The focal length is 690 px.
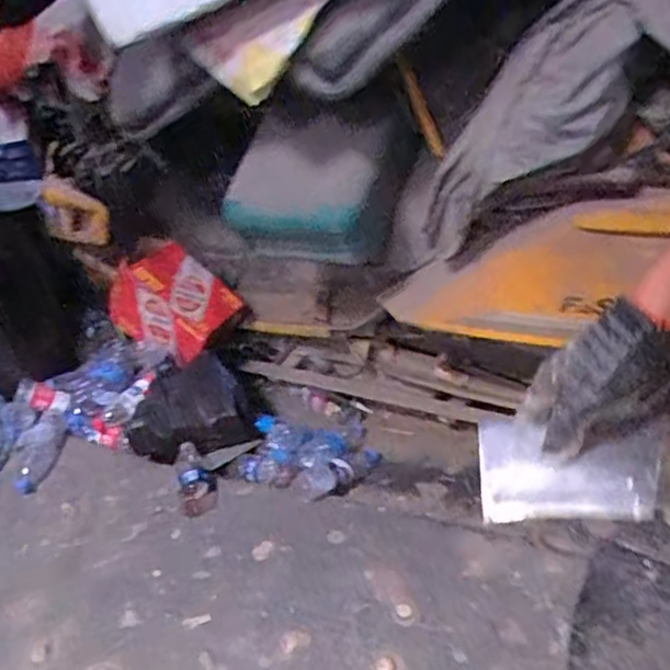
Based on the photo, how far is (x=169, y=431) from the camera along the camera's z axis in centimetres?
169.1

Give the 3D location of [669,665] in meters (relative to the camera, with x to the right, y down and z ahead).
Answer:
(0.539, 0.532, 1.112)

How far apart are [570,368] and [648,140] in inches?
27.78

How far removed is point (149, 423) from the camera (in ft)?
5.480

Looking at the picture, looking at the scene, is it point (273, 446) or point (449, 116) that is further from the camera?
point (273, 446)

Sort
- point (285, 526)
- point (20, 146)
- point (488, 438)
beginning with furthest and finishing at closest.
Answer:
1. point (285, 526)
2. point (20, 146)
3. point (488, 438)

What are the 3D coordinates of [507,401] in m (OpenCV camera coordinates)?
(0.452, 0.176, 1.807)

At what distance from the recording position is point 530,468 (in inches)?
20.06

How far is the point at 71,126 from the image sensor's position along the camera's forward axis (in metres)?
1.268

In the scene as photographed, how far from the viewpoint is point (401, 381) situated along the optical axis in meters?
1.804

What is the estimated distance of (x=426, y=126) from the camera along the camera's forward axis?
1145 mm

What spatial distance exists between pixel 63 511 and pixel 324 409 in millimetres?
669

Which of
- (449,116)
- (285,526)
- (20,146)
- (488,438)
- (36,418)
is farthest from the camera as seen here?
(36,418)

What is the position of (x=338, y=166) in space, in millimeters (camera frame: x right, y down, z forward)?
(6, -308, 1249)

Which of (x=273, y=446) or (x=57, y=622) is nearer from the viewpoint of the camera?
(x=57, y=622)

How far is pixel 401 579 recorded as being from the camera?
52.63 inches

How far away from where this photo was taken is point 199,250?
5.856 feet

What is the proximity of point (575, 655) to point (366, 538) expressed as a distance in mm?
445

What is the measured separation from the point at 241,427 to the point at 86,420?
1.248 ft

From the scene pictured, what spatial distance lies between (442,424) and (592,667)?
2.215 ft

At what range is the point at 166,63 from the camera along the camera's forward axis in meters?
1.199

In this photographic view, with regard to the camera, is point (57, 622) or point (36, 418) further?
point (36, 418)

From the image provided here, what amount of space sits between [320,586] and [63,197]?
0.958 metres
